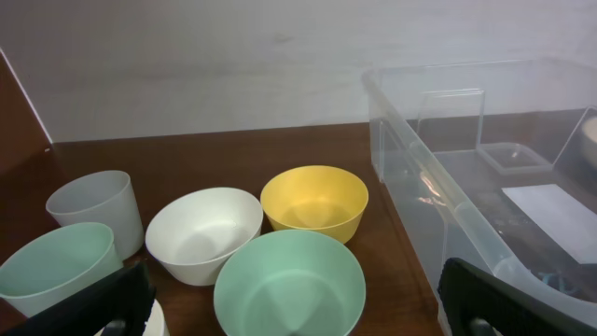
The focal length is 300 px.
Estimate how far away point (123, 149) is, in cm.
58.9
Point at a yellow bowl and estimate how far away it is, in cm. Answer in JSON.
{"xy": [315, 196], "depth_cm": 39.8}
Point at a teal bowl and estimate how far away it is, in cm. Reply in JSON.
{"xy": [289, 293], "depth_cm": 28.0}
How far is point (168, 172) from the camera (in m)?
0.499
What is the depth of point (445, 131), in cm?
47.6
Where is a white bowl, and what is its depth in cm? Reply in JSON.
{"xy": [208, 223], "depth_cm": 36.6}
